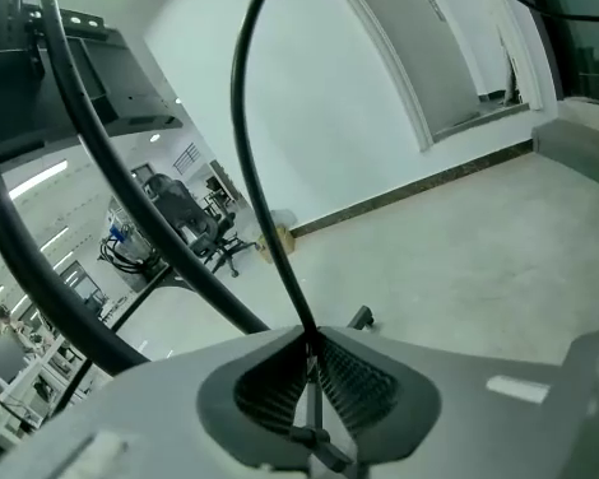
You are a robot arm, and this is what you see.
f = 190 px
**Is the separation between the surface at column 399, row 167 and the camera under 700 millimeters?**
no

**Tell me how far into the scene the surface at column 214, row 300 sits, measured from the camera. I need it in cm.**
I'd say 35.4 centimeters.

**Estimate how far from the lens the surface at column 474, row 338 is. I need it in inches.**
It's roughly 15.9 inches from the lens.

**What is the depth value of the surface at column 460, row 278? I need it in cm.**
The depth is 57.7 centimeters.

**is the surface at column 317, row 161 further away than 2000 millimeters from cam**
no

